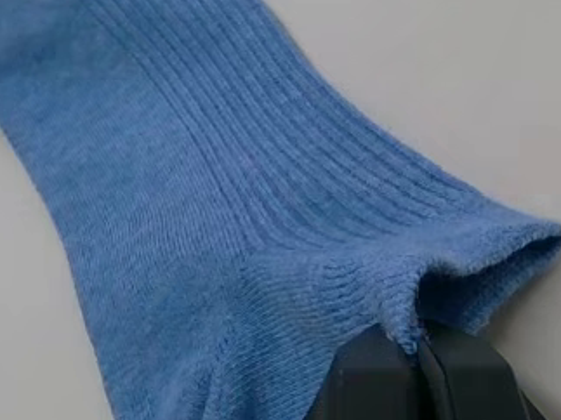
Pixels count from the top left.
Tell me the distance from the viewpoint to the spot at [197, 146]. 15.9 centimetres
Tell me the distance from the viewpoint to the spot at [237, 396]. 11.9 centimetres
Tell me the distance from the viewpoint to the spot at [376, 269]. 10.1 centimetres
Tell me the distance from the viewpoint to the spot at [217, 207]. 14.5 centimetres
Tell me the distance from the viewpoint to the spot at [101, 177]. 16.7 centimetres
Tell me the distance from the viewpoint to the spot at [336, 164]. 13.7 centimetres
